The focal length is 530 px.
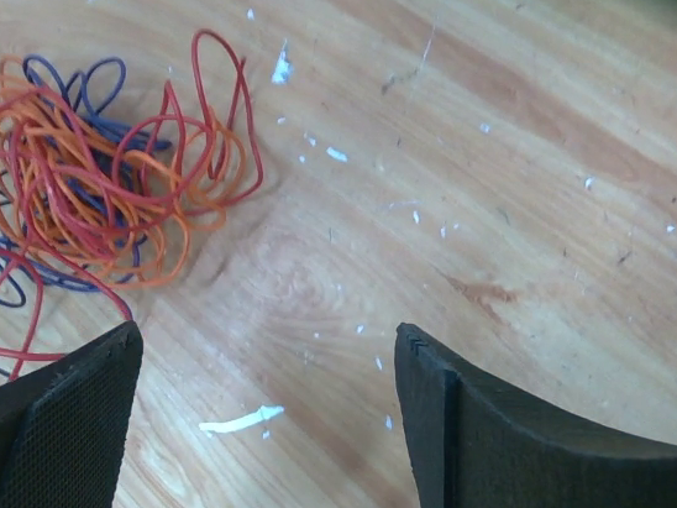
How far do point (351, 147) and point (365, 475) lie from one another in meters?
0.120

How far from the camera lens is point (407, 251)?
19.7 cm

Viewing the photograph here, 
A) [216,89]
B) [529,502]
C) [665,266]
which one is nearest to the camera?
[529,502]

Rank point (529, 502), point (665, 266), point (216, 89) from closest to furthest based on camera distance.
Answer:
point (529, 502)
point (665, 266)
point (216, 89)

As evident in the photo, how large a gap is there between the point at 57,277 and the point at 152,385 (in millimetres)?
61

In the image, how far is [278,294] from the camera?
20.1 cm

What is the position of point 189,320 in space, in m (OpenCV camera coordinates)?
(-0.059, 0.026, 0.205)

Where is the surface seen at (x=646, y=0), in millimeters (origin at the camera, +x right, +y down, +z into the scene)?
(107, -88, 196)

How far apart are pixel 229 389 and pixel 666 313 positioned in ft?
0.504

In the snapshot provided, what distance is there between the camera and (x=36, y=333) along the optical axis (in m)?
0.213

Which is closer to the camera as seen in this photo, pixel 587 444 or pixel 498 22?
pixel 587 444

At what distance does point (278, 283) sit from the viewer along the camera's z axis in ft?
0.662

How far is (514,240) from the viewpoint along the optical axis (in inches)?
7.57

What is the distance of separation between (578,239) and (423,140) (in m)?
0.064

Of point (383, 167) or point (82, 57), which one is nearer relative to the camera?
point (383, 167)

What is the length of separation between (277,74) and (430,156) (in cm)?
6.9

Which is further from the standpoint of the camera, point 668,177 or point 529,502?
point 668,177

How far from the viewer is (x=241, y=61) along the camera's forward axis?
8.43 inches

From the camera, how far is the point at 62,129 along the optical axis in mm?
185

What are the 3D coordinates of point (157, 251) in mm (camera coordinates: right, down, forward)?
(-73, -1, 208)

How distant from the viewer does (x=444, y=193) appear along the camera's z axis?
198 mm

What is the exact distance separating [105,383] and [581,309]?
153 mm

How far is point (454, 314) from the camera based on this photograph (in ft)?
0.630
